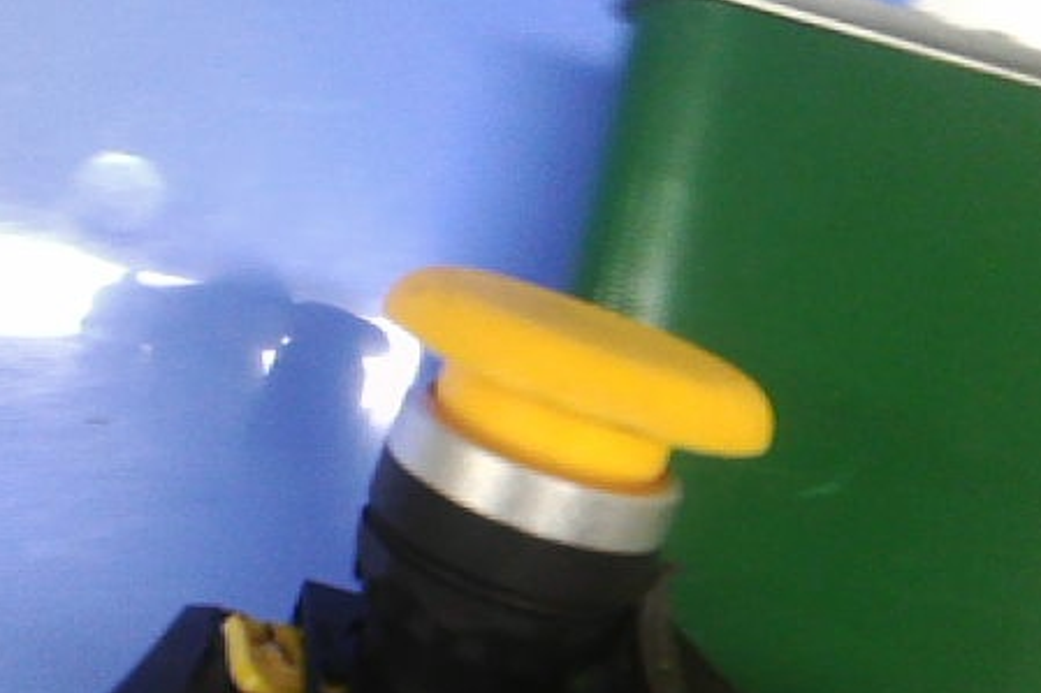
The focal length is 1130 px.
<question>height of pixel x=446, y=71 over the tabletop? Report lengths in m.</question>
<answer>0.000</answer>
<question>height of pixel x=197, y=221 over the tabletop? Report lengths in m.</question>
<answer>0.000</answer>
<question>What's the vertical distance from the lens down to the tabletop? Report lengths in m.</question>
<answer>0.221</answer>
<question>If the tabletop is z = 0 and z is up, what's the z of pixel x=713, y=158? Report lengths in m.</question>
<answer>0.066</answer>
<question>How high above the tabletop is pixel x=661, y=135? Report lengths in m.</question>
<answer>0.061</answer>
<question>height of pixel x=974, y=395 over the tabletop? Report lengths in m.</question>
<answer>0.065</answer>
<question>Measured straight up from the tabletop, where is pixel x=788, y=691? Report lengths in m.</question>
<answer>0.065</answer>
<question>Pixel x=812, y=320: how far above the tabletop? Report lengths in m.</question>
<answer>0.065</answer>
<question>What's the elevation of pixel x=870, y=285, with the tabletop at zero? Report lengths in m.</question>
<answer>0.065</answer>
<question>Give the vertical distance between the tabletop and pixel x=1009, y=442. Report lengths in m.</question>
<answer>0.065</answer>
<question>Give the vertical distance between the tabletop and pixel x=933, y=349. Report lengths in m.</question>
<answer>0.065</answer>
